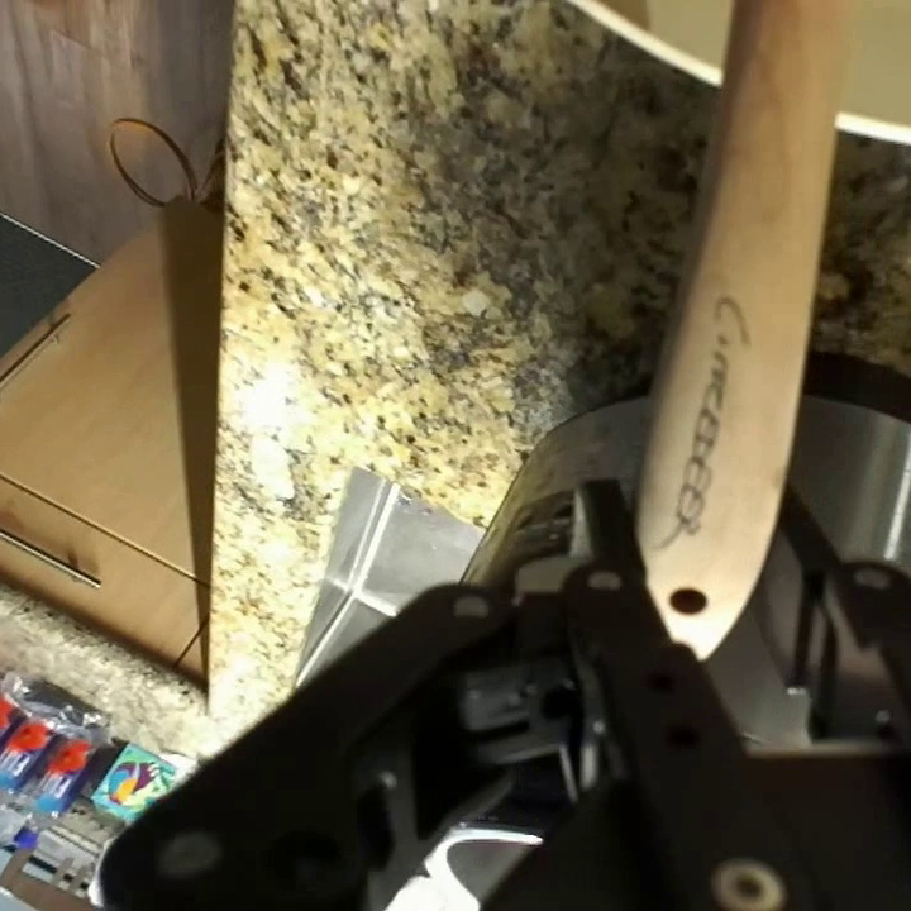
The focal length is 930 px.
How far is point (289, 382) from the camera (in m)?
0.540
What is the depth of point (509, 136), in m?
0.356
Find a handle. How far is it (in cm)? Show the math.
Pixel: (740, 337)
Edges: (674, 313), (808, 334)
Span in pixels = √((808 - 674)² + (334 - 313)²) = 136 px
True span ≈ 2.2 cm
Depth = focal length · true span / span in pixels = 930 · 2.2 / 136 = 15.0 cm
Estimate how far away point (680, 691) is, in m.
0.096
